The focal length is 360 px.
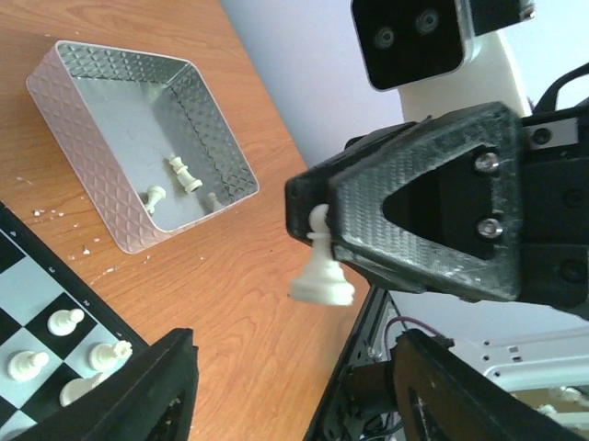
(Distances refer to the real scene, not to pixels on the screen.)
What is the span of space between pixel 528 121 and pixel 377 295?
61.5 centimetres

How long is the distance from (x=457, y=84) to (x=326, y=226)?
0.107 metres

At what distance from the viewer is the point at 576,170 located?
0.111 metres

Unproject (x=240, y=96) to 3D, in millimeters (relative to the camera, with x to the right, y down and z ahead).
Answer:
(-82, -202, 580)

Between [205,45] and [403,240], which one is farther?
[205,45]

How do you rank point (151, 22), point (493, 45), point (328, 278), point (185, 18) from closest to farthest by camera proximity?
point (328, 278) → point (493, 45) → point (151, 22) → point (185, 18)

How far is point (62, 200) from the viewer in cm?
27.6

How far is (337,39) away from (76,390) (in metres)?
0.671

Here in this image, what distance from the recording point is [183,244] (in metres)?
0.360

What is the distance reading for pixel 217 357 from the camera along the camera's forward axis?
338 millimetres

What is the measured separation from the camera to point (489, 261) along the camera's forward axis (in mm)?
110

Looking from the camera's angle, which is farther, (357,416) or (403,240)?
(357,416)

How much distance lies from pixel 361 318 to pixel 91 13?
56.1 cm

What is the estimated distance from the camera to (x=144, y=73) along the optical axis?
15.15 inches

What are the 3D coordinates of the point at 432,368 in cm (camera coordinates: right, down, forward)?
(2.7, 2.9, 7.0)

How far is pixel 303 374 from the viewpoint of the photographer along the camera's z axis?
431mm

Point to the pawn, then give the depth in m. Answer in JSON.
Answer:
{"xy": [320, 270], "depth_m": 0.086}

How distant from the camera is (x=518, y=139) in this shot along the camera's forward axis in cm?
11.8

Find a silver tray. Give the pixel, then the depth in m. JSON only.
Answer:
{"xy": [81, 120], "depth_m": 0.272}
